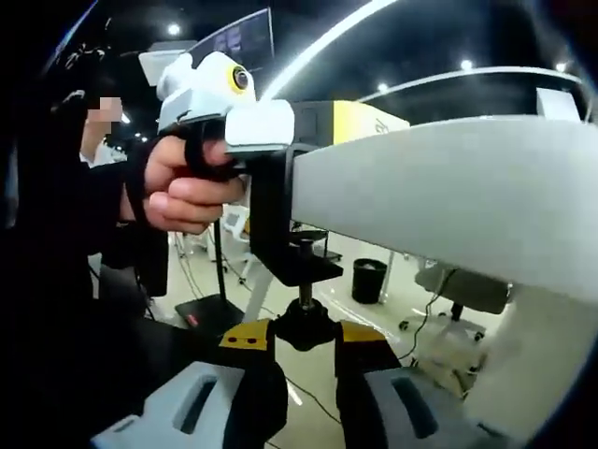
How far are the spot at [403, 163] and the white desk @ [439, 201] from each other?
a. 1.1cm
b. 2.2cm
a
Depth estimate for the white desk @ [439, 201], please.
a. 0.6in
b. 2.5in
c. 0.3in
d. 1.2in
d
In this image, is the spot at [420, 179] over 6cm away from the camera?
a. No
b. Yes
a
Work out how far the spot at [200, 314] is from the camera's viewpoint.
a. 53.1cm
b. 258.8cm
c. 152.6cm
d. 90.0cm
d
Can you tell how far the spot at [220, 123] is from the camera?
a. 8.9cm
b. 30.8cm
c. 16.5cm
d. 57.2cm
a
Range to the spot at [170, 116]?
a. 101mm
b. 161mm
a
